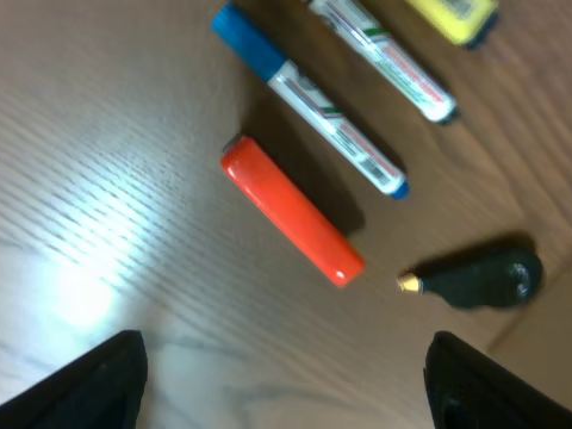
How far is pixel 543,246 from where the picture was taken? Roughly 27.1 cm
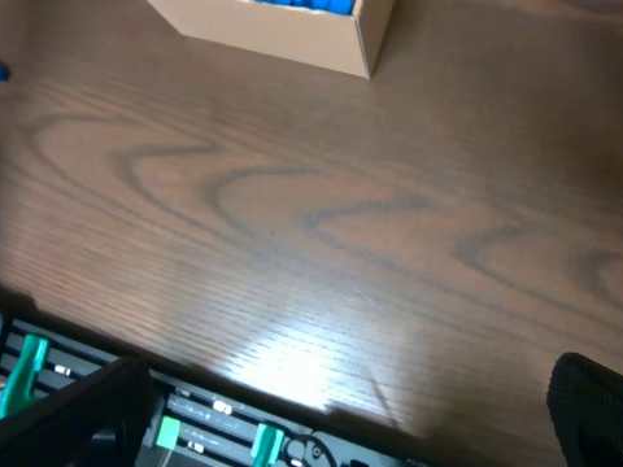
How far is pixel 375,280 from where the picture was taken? Roughly 36.0 cm
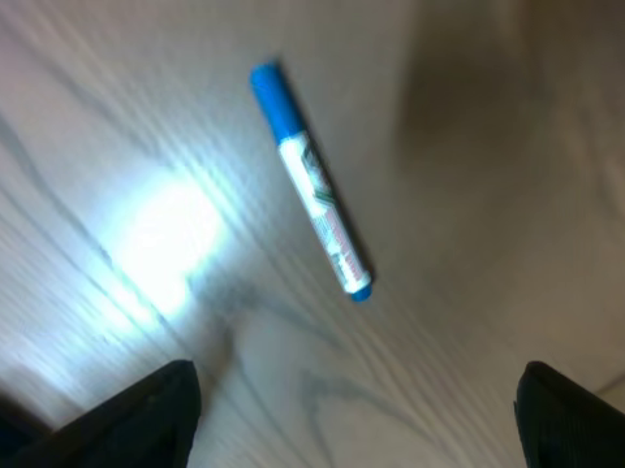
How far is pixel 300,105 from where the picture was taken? Roughly 22.7 cm
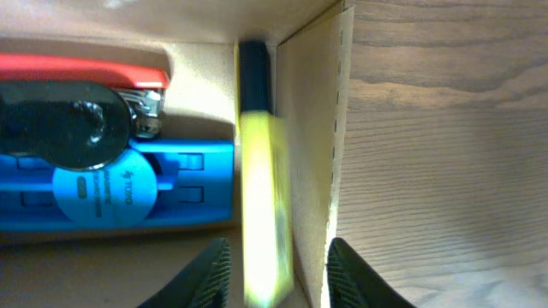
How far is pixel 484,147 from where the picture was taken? Roughly 23.9 cm
